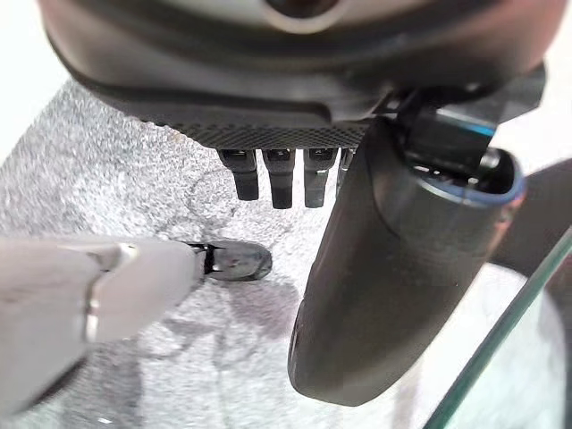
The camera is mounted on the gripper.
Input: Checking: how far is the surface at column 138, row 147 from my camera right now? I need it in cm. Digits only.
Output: 46.0
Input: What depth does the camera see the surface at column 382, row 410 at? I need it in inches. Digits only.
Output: 19.9
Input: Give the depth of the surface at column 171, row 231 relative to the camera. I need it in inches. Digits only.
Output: 18.1
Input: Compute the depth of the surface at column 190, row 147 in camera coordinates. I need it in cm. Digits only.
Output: 48.3
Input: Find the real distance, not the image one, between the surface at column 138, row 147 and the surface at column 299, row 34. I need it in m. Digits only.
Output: 0.508
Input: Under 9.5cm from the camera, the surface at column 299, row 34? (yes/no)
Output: yes
